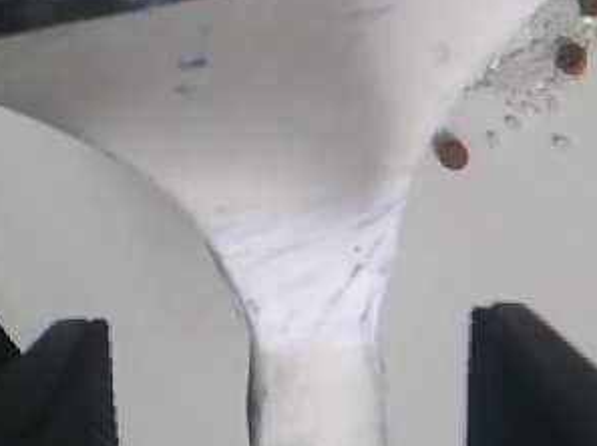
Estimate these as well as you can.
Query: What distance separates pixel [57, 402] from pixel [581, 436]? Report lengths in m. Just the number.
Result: 0.048
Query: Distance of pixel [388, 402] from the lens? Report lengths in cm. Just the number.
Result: 29.0
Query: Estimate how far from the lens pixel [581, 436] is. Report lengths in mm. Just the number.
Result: 90
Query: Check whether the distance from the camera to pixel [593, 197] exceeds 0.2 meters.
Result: Yes.
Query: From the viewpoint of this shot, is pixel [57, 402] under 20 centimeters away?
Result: Yes.
